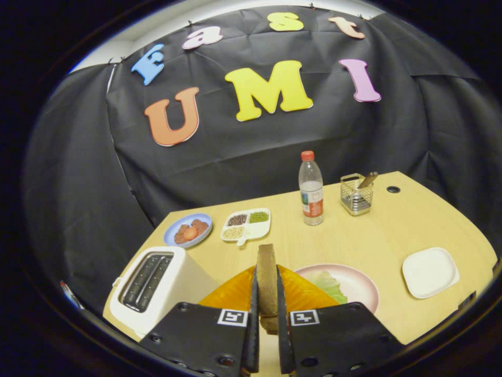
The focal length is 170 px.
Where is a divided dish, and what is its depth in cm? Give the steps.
Position in the image: (246, 225)
Opposite edges: (220, 235), (271, 218)
Span in pixels = √((271 - 220)² + (235 - 218)²) = 54 px
Physical span ≈ 17.8 cm
Depth = focal length · physical span / span in pixels = 170 · 17.8 / 54 = 56.0 cm
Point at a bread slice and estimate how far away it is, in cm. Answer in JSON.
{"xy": [266, 280], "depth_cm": 10.9}
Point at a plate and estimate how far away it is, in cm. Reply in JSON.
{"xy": [353, 285], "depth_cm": 25.3}
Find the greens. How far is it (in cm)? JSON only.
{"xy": [329, 285], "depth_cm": 25.8}
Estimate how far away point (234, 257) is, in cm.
42.7
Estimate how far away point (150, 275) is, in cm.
17.3
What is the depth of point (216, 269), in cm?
38.7
